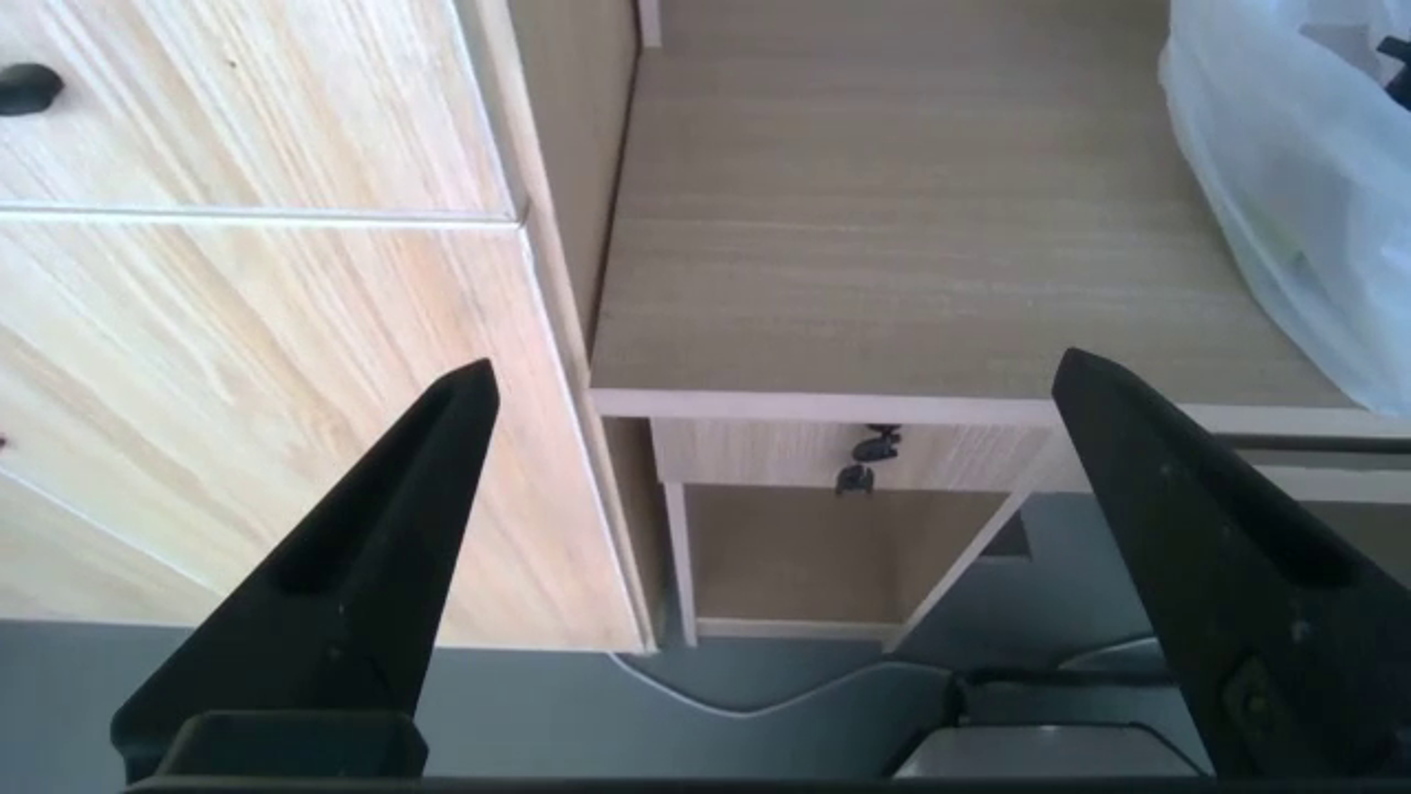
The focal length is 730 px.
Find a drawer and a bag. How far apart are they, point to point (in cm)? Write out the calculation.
Drawer: pixel (243, 102), depth ≈ 26.8 cm
Bag: pixel (1275, 73), depth ≈ 40.0 cm
Gap in the image plane ≈ 49.2 cm
Depth gap = 40.0 − 26.8 = 13.2 cm
Straight-line distance = √(gap in the image plane² + depth gap²) = √(49.2² + 13.2²) = 50.9 cm
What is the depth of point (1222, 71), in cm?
43.8
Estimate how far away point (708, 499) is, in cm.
102.5
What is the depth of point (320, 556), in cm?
8.7
